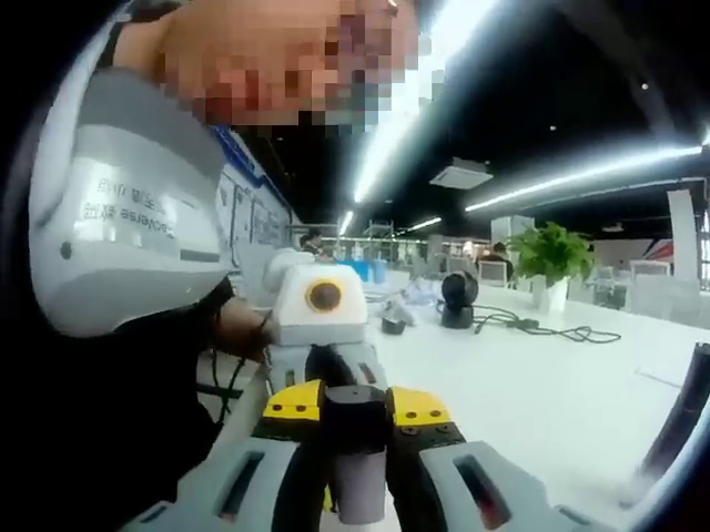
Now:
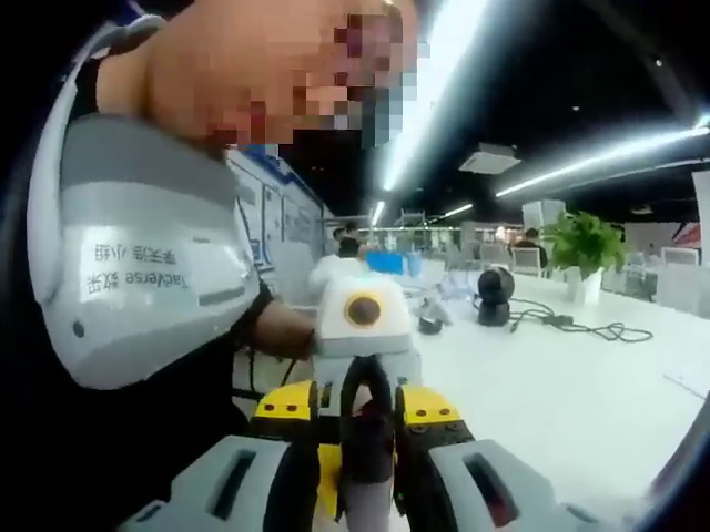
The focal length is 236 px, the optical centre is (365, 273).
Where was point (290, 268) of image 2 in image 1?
[256, 271]
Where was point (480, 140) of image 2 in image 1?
[454, 154]
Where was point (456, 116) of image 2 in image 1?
[431, 131]
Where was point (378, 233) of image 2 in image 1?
[346, 242]
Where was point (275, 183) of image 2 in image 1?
[248, 185]
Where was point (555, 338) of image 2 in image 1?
[520, 340]
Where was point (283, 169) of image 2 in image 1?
[257, 171]
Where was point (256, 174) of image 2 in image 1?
[230, 175]
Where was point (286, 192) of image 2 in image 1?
[257, 195]
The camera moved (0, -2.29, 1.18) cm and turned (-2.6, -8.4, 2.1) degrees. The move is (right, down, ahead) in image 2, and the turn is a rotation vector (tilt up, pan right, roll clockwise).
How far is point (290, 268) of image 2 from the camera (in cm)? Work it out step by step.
Match in image 1: (256, 271)
Lens distortion: too large to triangulate
Depth by eye ≈ 127.9 cm
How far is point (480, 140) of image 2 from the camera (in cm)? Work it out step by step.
Match in image 1: (454, 154)
Lens distortion: too large to triangulate
Depth by eye ≈ 281.6 cm
